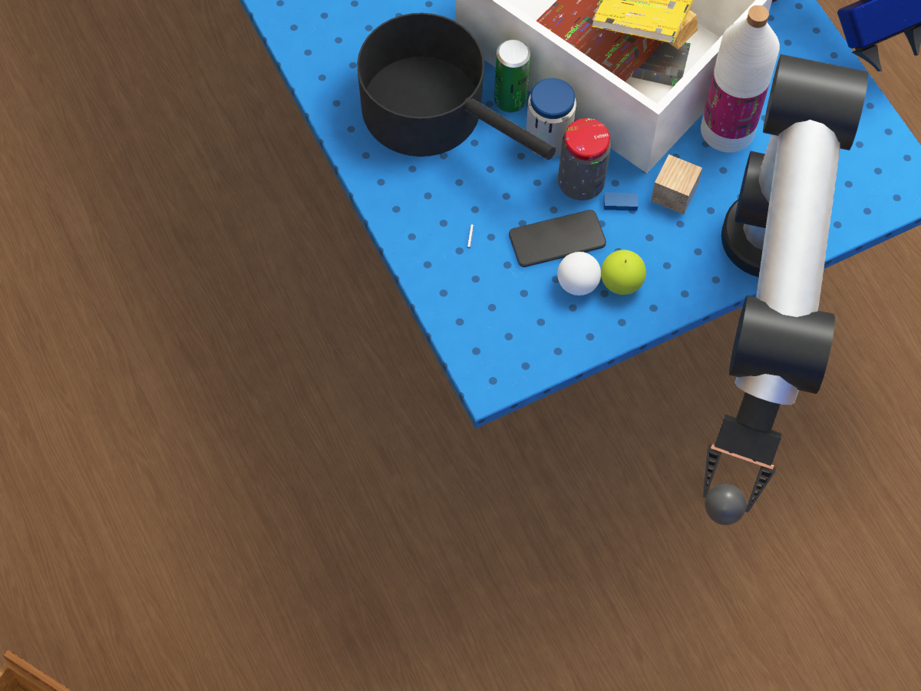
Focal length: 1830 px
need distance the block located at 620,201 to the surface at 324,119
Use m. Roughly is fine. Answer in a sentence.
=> Measured in 3D, the distance from the block located at 620,201 to the surface at 324,119 is 0.5m.
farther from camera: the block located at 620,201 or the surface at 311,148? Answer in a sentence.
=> In this photo, of the block located at 620,201 and the surface at 311,148, the more distant one is the surface at 311,148.
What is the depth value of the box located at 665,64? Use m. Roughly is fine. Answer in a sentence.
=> Along the camera's viewing axis, the box located at 665,64 is 3.0m out.
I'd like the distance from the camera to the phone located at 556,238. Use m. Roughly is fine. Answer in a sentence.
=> The phone located at 556,238 is at a depth of 2.9m.
